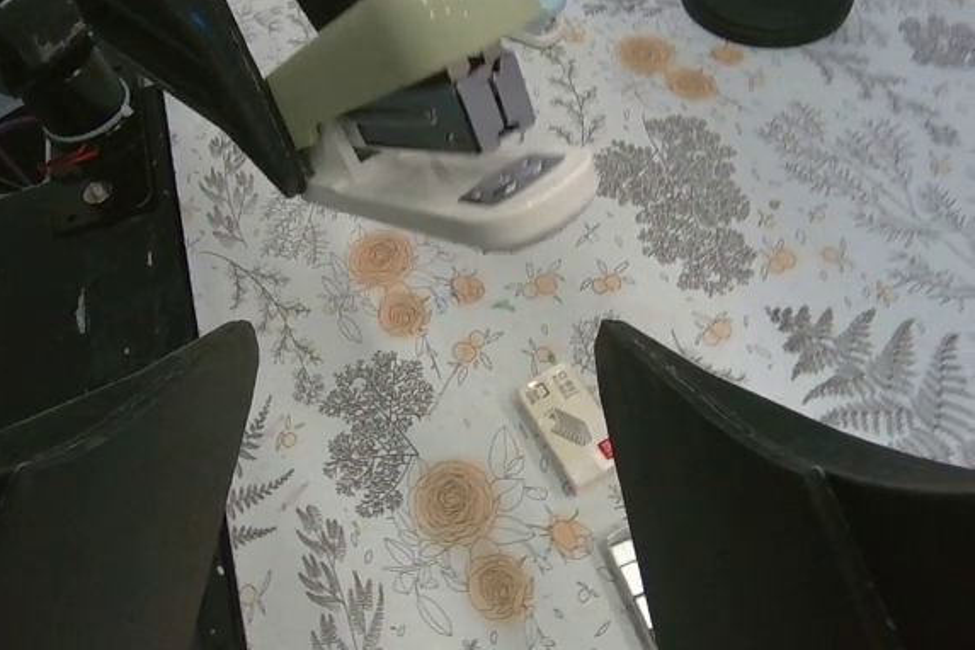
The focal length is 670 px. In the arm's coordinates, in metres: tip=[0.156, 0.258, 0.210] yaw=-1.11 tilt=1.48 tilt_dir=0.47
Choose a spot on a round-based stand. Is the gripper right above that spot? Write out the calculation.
Round-based stand: at (746, 7)
Spot straight below the gripper: (481, 531)
Offset right in the image: about 0.198 m
Offset up in the image: about 0.328 m
Image right, in the arm's axes = (cos(yaw), sin(yaw)) = (cos(-1.11), sin(-1.11)) = (0.445, -0.896)
Image up, in the arm's axes = (-sin(yaw), cos(yaw)) = (0.896, 0.445)
Move = offset right * image right + offset up * image up = 0.198 * (0.445, -0.896) + 0.328 * (0.896, 0.445) = (0.382, -0.031) m
New position = tip + move = (0.156, 0.258) + (0.382, -0.031) = (0.538, 0.227) m
Length of the move = sqrt(0.382^2 + (-0.031)^2) = 0.383 m
Lined up (within 0.02 m)? 0.383 >= 0.02, so no
